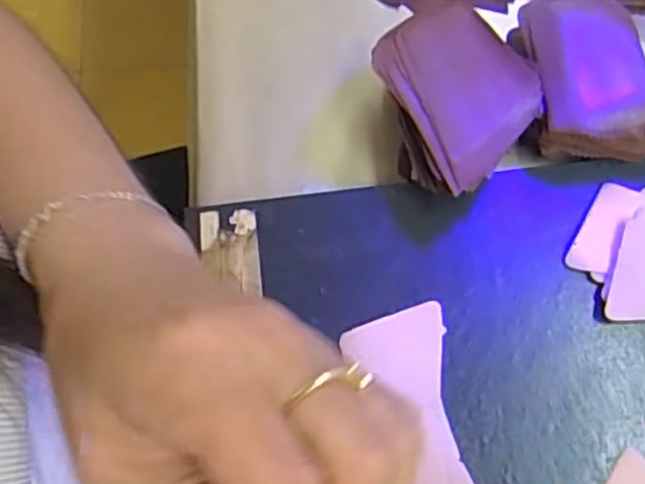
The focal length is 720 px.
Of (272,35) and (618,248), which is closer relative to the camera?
(618,248)

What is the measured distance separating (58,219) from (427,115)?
0.619 ft

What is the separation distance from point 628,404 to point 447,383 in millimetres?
95

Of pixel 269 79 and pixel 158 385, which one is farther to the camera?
pixel 269 79

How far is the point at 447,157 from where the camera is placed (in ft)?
1.168

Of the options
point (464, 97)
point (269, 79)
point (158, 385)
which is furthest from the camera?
point (269, 79)

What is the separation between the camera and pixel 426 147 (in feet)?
1.182

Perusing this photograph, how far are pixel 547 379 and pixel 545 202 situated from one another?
9.4cm

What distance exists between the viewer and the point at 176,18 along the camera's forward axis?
1261 millimetres

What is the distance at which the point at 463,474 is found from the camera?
35.9 cm

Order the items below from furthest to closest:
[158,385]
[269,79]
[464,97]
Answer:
[269,79] > [464,97] > [158,385]

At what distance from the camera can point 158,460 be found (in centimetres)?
17.8

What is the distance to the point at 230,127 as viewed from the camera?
437 mm

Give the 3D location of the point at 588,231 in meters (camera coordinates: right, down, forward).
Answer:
(0.144, -0.006, 0.375)

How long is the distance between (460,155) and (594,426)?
0.512 feet

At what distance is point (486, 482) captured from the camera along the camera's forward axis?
0.358m

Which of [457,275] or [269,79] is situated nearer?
[457,275]

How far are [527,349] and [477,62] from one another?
0.153 m

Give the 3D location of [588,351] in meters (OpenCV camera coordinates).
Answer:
(0.141, 0.058, 0.369)

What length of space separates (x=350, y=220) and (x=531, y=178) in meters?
0.101

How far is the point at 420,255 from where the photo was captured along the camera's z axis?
382 millimetres

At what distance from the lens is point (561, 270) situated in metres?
0.376

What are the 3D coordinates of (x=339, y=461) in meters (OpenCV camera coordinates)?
(0.004, 0.047, 0.156)
